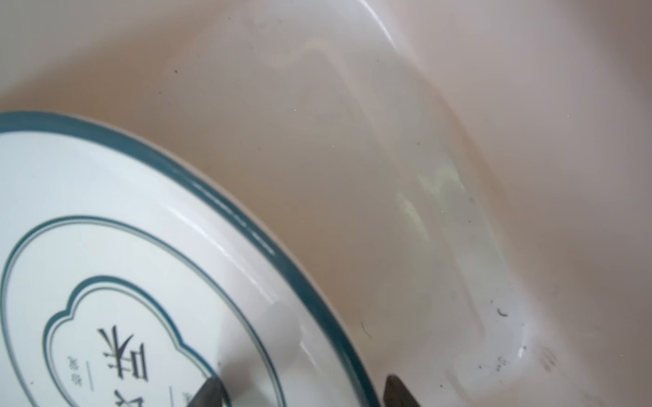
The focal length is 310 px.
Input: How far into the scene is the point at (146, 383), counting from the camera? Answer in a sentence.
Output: The depth of the point at (146, 383) is 10.1 cm.
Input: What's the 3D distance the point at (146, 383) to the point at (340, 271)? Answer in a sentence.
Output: The distance separating the point at (146, 383) and the point at (340, 271) is roughly 8.5 cm.
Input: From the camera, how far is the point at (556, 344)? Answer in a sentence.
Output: The estimated depth of the point at (556, 344) from the camera is 14.7 cm.
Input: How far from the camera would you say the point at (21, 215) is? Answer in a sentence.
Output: From the look of it, the point at (21, 215) is 9.4 cm from the camera.
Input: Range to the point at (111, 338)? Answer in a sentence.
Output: The point at (111, 338) lies at roughly 9.9 cm from the camera.
